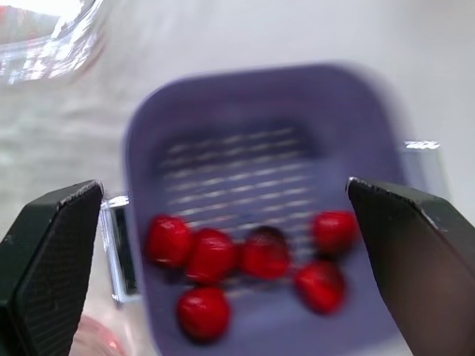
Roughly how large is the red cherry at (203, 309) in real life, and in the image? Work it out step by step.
True size ≈ 2.9 cm
Edge pixels: (203, 288), (203, 341)
Size in the image = 341 − 288 = 53 px
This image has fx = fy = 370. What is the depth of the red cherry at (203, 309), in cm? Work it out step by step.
Distance = focal length × true size ÷ size in the image = 370 × 2.9 ÷ 53 = 20.2 cm
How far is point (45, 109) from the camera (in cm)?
22.0
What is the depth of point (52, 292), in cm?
6.6
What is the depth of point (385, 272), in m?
0.082
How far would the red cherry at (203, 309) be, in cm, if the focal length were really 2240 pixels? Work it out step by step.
Distance = focal length × true size ÷ size in the image = 2240 × 2.9 ÷ 53 = 122.6 cm
